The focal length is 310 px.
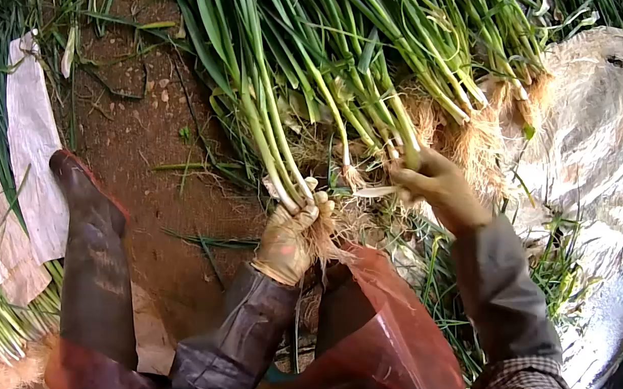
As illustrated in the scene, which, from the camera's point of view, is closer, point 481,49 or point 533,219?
point 481,49

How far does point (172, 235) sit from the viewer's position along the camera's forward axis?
58.5 cm

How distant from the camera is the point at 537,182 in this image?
0.577 m

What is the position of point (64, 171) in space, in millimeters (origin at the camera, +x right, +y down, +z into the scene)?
(-489, -37, 473)

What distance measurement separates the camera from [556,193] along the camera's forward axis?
1.930 ft

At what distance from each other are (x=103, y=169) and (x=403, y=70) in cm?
61.3

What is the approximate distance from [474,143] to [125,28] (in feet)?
2.235

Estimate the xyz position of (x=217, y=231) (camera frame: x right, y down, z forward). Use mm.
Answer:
(-180, 74, 582)

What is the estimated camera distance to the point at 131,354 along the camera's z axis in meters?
0.361

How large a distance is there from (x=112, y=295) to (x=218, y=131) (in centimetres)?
33.7

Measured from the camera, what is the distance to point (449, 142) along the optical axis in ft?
1.719

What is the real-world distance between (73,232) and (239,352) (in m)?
0.365

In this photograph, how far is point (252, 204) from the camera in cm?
56.8

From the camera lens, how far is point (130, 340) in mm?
382

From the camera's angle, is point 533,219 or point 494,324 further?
point 533,219

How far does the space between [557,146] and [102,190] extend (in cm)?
100.6

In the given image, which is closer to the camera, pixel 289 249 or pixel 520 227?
pixel 289 249

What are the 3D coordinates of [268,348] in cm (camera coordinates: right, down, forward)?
(-5.3, 19.7, 36.0)

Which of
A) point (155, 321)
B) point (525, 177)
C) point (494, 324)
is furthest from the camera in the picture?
point (155, 321)

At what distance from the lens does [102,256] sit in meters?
0.441

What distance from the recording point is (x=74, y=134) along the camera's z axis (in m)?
0.509

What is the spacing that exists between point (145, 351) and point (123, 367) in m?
0.382

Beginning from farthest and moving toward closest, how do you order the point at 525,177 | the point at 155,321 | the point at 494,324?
1. the point at 155,321
2. the point at 525,177
3. the point at 494,324
